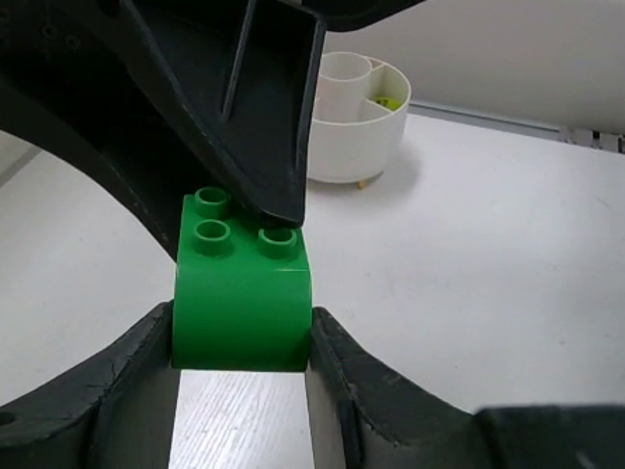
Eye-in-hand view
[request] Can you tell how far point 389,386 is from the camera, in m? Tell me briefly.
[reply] The camera sees point 389,386 at a depth of 0.089 m.
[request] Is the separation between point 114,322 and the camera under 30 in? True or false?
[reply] true
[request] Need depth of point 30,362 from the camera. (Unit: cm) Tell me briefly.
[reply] From the lens, point 30,362 is about 45.7 cm away.
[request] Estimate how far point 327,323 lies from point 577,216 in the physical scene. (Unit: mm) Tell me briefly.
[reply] Measured in 3D, the distance from point 577,216 to point 327,323 is 564 mm.
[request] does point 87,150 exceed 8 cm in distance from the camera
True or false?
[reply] true
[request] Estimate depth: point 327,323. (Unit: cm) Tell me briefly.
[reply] In camera coordinates, point 327,323 has a depth of 12.6 cm.
